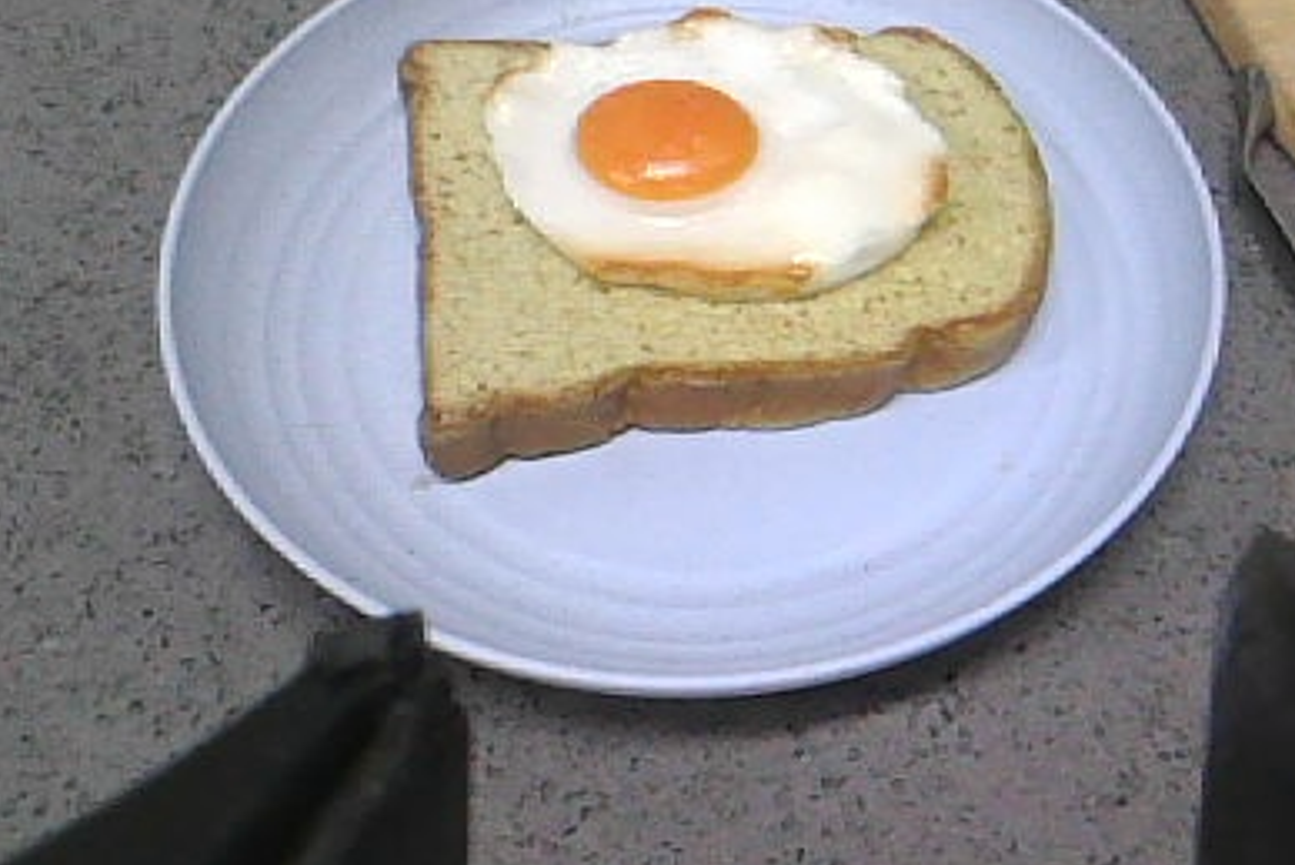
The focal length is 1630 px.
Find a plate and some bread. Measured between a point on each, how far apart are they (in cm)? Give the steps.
Plate: pixel (715, 562), depth ≈ 33.4 cm
Bread: pixel (545, 362), depth ≈ 33.7 cm
Gap across the image ≈ 5.4 cm
Depth gap = 33.7 − 33.4 = 0.3 cm
Total distance = √(gap across the image² + depth gap²) = √(5.4² + 0.3²) = 5.4 cm
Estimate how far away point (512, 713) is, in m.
0.316
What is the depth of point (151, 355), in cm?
36.5
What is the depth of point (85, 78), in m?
0.418
